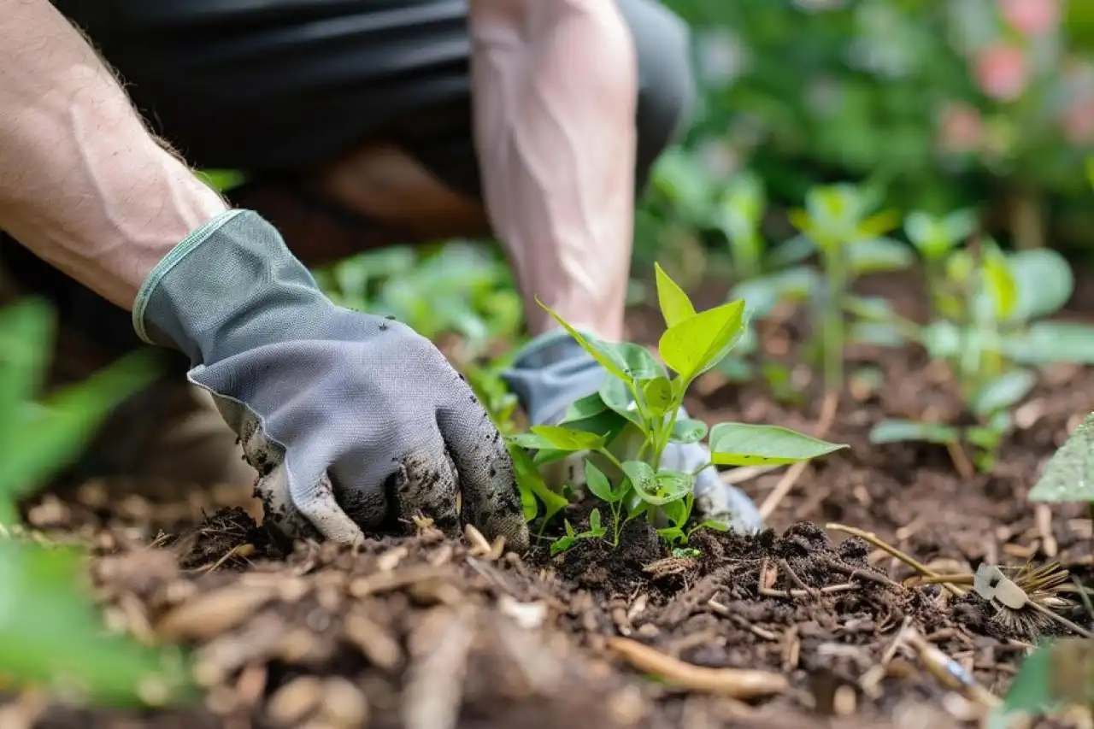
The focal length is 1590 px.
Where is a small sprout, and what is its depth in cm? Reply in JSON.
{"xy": [655, 424], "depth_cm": 70.0}
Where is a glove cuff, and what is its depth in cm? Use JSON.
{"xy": [226, 291], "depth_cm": 71.3}
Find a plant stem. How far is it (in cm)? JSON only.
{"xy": [834, 320], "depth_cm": 119.9}
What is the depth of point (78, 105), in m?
0.72
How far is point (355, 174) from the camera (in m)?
1.15
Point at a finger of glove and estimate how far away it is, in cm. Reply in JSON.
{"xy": [484, 471], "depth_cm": 70.8}
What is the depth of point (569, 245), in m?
0.90
